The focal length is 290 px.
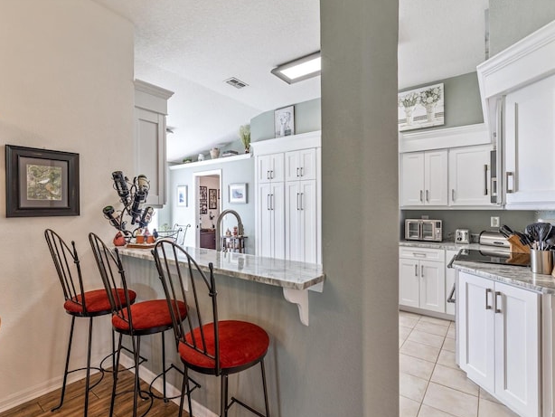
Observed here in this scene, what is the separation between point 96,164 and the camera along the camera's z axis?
243 centimetres

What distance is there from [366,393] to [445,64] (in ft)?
12.8

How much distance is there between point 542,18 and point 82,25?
11.0ft

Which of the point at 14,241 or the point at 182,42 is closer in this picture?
the point at 14,241

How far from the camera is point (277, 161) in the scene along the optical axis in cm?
484

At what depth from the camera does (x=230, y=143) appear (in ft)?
22.2

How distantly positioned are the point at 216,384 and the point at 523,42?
2849mm

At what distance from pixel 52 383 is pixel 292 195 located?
344 centimetres

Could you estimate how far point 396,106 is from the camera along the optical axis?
1.36 m

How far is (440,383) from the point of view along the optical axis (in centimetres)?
226

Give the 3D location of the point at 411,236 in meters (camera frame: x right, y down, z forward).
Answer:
(1.87, 0.39, 4.03)

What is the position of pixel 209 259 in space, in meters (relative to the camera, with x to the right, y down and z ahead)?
(-0.40, 0.30, 1.72)

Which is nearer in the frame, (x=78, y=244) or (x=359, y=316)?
(x=359, y=316)

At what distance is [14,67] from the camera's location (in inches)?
80.1

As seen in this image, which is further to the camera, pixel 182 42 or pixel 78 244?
pixel 182 42

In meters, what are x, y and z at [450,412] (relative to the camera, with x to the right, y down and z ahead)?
(1.17, 1.39, 1.95)

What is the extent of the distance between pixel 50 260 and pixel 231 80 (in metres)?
3.03

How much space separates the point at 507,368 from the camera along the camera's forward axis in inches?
73.9

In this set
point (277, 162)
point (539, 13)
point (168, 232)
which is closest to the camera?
point (539, 13)

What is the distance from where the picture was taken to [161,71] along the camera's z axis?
3.78m

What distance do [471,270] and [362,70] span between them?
181 cm

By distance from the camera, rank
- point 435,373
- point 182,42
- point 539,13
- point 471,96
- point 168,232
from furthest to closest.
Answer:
point 168,232 → point 471,96 → point 182,42 → point 435,373 → point 539,13

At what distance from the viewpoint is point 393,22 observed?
1368 mm
